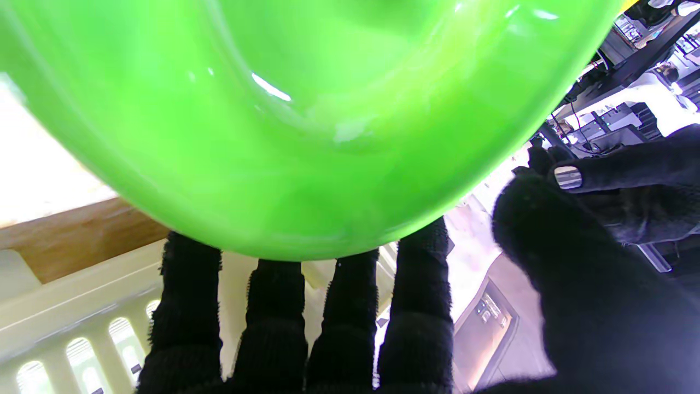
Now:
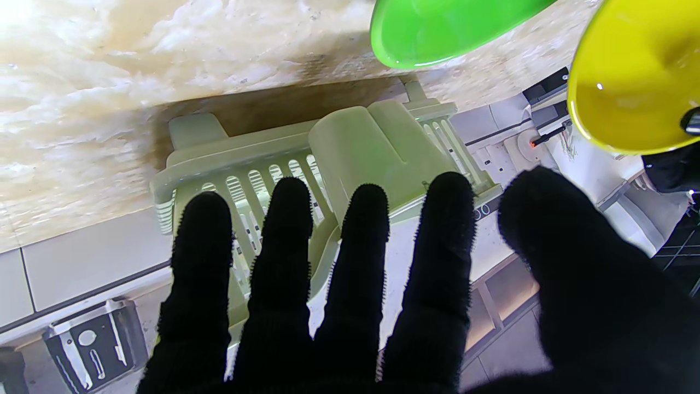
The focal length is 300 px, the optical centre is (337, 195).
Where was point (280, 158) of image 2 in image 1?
[131, 306]
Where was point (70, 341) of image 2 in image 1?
out of view
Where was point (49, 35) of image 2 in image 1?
out of view
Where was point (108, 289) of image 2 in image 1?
out of view
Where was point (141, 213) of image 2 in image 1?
out of view
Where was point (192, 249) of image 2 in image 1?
on the gripper
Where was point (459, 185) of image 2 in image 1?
moved
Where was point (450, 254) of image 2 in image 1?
on the gripper
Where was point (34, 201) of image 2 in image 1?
out of view
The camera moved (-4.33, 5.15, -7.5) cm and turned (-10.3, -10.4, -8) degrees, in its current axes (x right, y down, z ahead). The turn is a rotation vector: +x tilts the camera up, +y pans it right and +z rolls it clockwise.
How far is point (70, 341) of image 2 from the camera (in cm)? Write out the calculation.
Match in image 1: out of view, so can't triangulate
Depth ≈ 42.0 cm
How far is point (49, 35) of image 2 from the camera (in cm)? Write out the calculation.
Match in image 1: out of view, so can't triangulate
Depth ≈ 14.7 cm
